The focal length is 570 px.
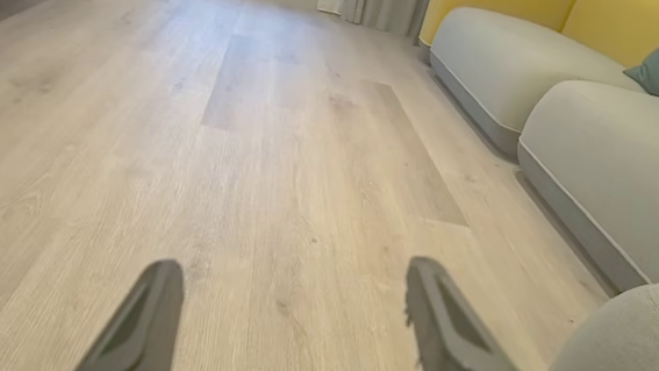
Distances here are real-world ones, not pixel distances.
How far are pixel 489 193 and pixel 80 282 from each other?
46.81 inches

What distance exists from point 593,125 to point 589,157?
0.096 meters

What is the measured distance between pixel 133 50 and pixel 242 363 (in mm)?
1549

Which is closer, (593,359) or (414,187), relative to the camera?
(593,359)

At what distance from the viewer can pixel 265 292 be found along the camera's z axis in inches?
39.48

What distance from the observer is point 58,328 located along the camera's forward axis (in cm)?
80.2

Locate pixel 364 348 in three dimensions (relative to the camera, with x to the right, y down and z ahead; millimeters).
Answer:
(55, 270, 937)

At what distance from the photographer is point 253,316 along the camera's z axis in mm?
936

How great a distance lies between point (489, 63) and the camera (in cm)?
218.7

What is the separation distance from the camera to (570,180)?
1.545m

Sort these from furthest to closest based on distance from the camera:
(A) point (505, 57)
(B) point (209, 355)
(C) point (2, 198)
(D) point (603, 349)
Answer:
(A) point (505, 57)
(C) point (2, 198)
(B) point (209, 355)
(D) point (603, 349)

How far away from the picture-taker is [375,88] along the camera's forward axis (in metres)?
2.423

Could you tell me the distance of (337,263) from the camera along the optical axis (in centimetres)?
114.7

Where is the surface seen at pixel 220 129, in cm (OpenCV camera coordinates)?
(-31.2, -15.6, 160.8)

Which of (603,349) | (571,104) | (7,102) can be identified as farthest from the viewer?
(571,104)

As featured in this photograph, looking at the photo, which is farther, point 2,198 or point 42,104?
point 42,104

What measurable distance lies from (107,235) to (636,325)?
84.7cm

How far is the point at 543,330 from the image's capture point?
112.3cm

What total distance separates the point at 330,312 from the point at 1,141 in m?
0.826

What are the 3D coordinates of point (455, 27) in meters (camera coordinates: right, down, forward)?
(0.570, -0.725, 2.672)

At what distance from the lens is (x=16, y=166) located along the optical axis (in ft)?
3.809

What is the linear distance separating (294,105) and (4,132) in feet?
3.076
